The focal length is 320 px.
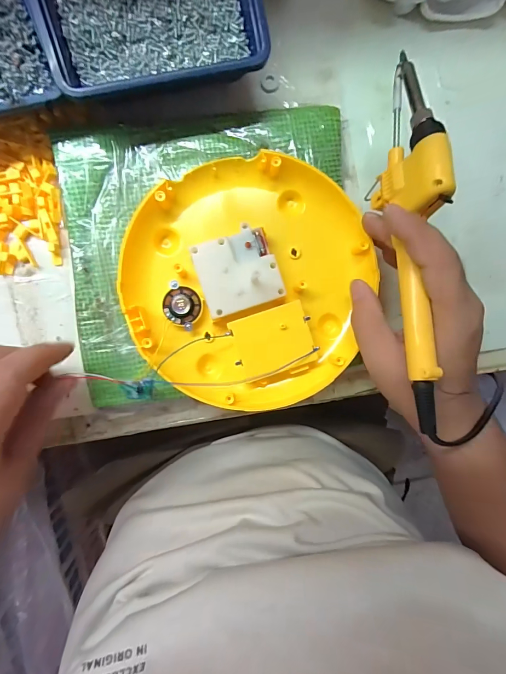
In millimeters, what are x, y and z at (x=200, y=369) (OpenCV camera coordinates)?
(-42, 26, 249)

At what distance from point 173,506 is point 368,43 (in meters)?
0.434

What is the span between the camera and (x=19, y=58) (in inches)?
8.49

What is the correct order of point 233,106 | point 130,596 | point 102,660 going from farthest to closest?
point 233,106
point 130,596
point 102,660

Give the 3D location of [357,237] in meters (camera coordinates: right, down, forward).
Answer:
(0.080, -0.076, 0.241)

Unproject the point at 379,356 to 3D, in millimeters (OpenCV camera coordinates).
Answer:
(89, 14, 223)

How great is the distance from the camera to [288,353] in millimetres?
236

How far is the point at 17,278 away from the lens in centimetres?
25.1

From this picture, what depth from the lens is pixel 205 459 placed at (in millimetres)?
316

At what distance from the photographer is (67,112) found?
24.4cm

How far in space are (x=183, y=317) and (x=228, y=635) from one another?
0.653 feet

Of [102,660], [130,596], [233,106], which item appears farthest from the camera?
[233,106]

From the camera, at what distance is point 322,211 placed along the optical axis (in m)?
0.247

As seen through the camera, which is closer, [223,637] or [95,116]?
[223,637]

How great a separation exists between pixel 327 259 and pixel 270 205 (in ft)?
0.205

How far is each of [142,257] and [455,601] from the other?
11.58 inches

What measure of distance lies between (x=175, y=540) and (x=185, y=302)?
7.34 inches

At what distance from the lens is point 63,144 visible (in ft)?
0.776

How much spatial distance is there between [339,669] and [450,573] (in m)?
0.087

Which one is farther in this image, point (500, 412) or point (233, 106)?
point (500, 412)

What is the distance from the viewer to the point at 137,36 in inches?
8.65

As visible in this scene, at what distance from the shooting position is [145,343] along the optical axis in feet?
0.733

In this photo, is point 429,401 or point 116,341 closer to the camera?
point 429,401
